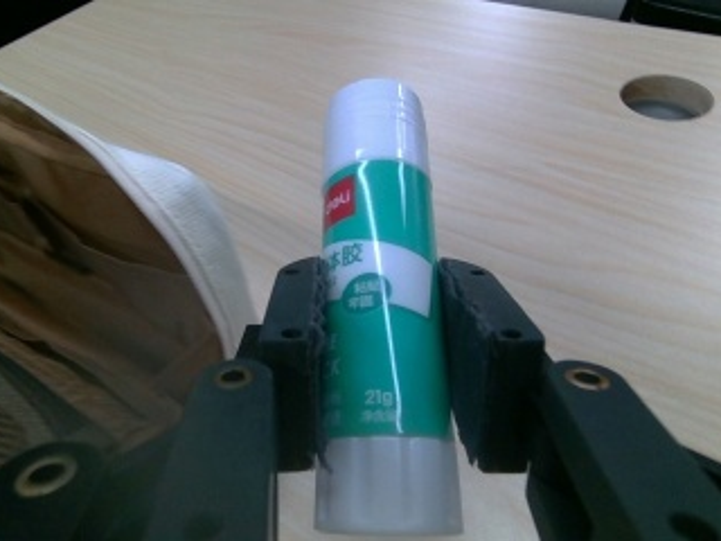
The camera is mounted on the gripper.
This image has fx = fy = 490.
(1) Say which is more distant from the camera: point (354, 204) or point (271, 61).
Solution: point (271, 61)
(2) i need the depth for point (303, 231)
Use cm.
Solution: 26.4 centimeters
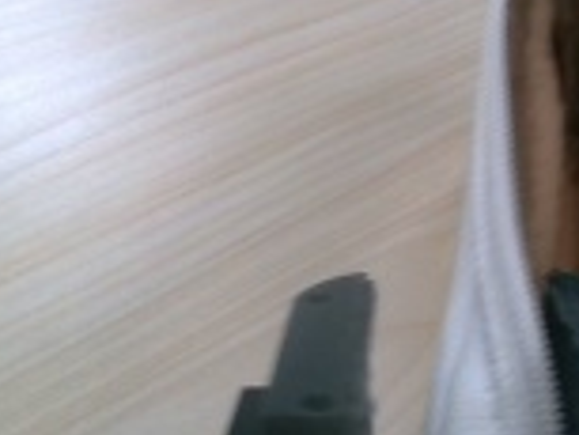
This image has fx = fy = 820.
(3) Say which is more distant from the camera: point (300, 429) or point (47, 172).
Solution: point (47, 172)
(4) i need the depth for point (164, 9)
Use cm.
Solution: 33.0 centimeters
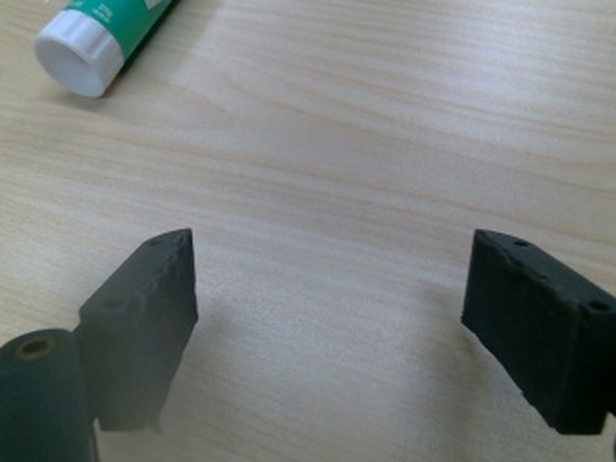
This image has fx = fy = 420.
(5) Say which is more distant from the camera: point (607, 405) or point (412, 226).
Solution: point (412, 226)
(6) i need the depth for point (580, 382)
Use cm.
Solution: 6.6 centimeters
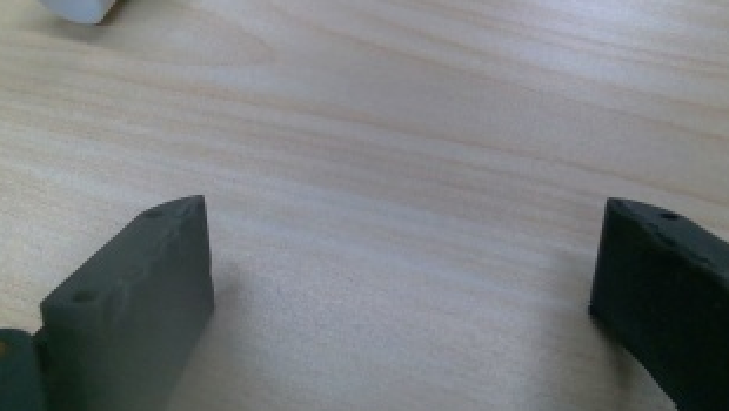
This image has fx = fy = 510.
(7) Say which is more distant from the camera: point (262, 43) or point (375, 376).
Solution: point (262, 43)
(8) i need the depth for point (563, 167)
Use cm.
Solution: 12.0 centimeters
